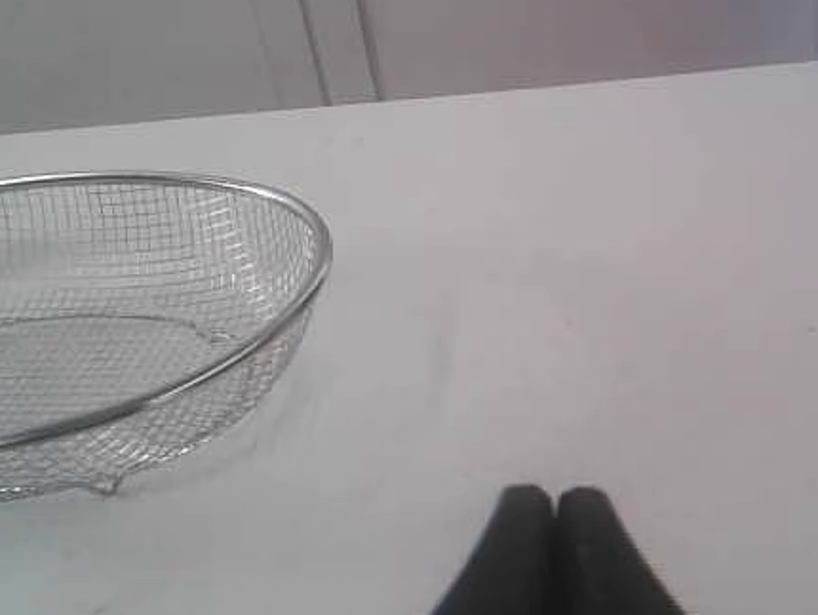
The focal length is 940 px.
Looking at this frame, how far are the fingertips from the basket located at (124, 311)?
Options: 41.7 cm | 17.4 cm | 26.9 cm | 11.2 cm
41.7 cm
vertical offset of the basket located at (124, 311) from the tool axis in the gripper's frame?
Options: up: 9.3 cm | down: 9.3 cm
down: 9.3 cm
